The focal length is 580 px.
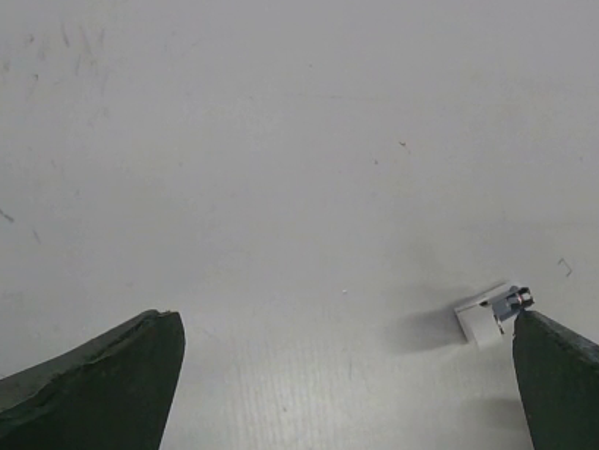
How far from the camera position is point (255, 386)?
0.34m

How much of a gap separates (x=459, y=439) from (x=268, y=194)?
20.6 cm

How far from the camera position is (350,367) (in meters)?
0.36

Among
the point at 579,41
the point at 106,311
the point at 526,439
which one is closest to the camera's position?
the point at 106,311

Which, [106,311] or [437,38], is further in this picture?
[437,38]

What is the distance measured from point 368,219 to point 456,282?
0.08 metres

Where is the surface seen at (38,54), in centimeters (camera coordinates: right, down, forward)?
(-15.5, -10.1, 35.8)

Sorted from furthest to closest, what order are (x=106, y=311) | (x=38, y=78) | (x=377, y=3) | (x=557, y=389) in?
(x=377, y=3) → (x=38, y=78) → (x=106, y=311) → (x=557, y=389)

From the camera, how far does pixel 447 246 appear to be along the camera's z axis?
40.7 centimetres

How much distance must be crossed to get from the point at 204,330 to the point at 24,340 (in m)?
0.10

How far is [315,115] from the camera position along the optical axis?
15.88 inches

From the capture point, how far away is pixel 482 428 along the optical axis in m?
0.38

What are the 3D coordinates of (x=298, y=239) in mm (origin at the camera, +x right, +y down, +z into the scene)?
(0, 10, 375)

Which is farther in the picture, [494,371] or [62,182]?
[494,371]

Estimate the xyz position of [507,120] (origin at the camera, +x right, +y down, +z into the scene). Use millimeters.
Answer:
(168, -84, 455)

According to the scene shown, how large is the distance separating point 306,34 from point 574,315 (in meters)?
0.29

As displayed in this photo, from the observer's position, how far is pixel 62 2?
1.221 feet

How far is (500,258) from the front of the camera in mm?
418

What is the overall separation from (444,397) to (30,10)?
357 mm

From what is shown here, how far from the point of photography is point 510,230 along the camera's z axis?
0.43m

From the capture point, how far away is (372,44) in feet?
1.43

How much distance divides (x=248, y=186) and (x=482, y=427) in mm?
226
